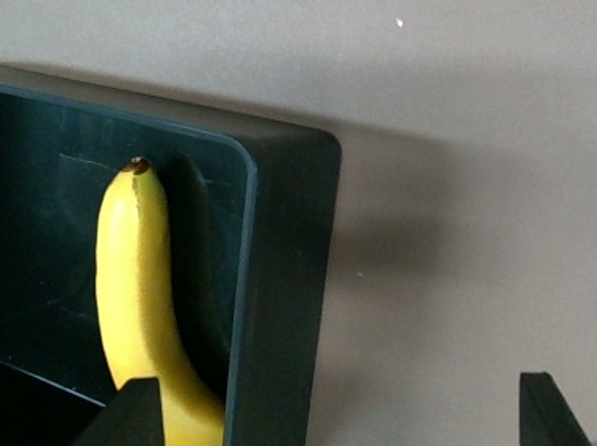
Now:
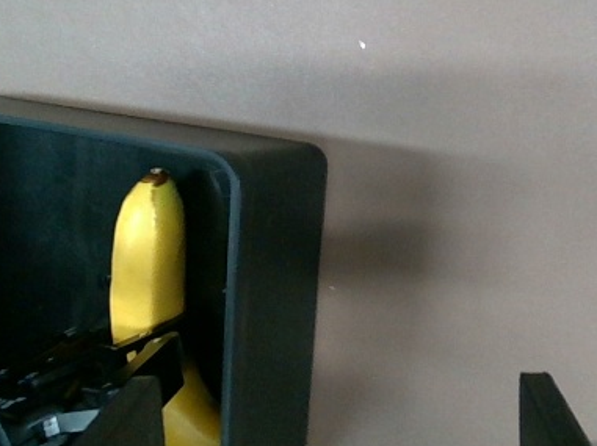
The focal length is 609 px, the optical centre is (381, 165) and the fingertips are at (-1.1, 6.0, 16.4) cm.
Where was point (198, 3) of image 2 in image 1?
out of view
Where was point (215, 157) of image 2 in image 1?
[230, 141]
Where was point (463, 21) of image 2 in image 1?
out of view
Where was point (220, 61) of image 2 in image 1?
[248, 38]
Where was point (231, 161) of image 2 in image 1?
[247, 146]
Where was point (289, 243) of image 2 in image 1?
[299, 232]
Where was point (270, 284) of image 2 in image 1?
[278, 273]
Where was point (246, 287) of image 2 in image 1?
[257, 276]
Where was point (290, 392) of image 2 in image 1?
[294, 382]
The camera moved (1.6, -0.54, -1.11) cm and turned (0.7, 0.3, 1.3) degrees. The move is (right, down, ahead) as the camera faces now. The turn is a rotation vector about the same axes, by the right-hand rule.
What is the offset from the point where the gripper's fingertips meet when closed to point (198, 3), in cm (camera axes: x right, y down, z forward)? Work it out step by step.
Same point in image 1: out of view, so can't triangulate
Estimated depth ≈ 34.8 cm
Right of the camera = (x − centre x) × depth / focal length = (198 − 381) × 34.8 / 609 = -10.5 cm
Down from the camera = (y − centre y) × depth / focal length = (3 − 165) × 34.8 / 609 = -9.3 cm
From the fingertips = (right, down, depth) − fingertips = (-10.5, -9.3, 34.8) − (-1.1, 6.0, 16.4) = (-9.4, -15.3, 18.4) cm
If I closed now, would that point be between the fingertips? no
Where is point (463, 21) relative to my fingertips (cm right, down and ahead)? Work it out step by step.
Same point in image 1: out of view, so can't triangulate
Estimated depth ≈ 29.6 cm
Right of the camera = (x − centre x) × depth / focal length = (463 − 381) × 29.6 / 609 = 4.0 cm
Down from the camera = (y − centre y) × depth / focal length = (21 − 165) × 29.6 / 609 = -7.0 cm
From the fingertips = (right, down, depth) − fingertips = (4.0, -7.0, 29.6) − (-1.1, 6.0, 16.4) = (5.1, -13.0, 13.2) cm
If I closed now, would that point be between the fingertips? no
